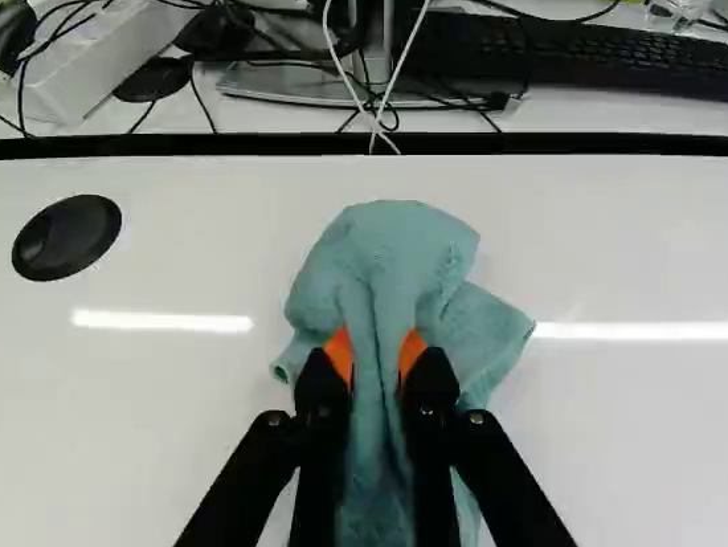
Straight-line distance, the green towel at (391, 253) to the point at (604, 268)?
20.3 cm.
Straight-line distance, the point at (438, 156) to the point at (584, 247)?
15.6 cm.
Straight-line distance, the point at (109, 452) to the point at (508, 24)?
54.8 cm.
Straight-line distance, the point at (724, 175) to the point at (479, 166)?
24.6 cm.
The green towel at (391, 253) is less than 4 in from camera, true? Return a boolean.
False
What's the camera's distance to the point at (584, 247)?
25.9 cm.
